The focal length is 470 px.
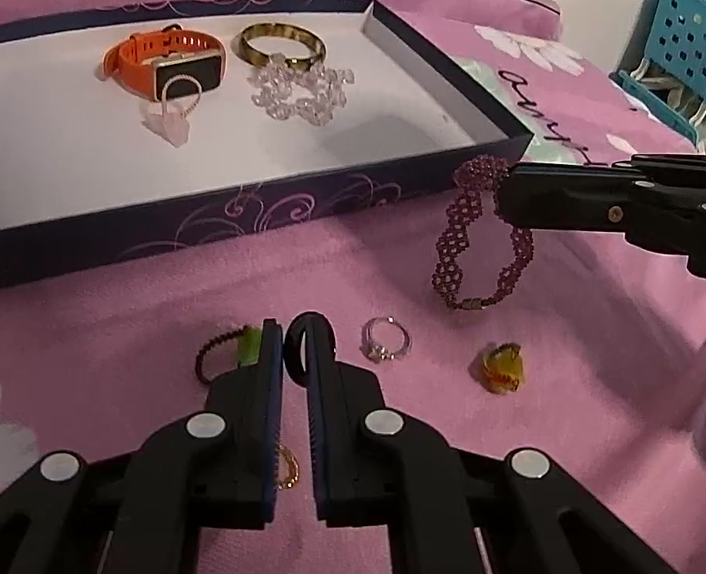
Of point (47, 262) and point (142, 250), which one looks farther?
point (142, 250)

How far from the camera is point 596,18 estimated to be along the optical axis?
623 millimetres

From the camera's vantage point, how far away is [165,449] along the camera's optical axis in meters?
0.073

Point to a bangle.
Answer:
(283,46)

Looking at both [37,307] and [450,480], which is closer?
[450,480]

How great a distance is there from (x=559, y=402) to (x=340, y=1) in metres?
0.313

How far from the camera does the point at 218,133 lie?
227mm

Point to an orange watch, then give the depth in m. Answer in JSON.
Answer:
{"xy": [162, 65], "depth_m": 0.212}

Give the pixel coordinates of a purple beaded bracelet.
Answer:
(478,239)

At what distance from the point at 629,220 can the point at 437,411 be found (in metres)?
0.094

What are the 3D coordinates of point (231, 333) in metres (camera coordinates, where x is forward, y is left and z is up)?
(0.167, 0.043, -0.017)

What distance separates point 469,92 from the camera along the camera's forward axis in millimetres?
285

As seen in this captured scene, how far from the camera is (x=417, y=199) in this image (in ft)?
0.780

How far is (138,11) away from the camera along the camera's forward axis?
0.799 ft

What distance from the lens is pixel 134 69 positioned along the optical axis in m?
0.216

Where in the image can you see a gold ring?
(291, 468)

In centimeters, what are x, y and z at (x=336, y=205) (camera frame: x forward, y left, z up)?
(20.9, 0.7, 3.6)

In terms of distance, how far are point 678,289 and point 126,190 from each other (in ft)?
1.055

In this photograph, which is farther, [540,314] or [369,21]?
[369,21]

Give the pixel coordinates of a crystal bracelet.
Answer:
(299, 92)

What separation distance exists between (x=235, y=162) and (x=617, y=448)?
22.3 cm

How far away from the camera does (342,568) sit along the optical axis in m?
0.129

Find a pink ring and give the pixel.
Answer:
(170, 115)
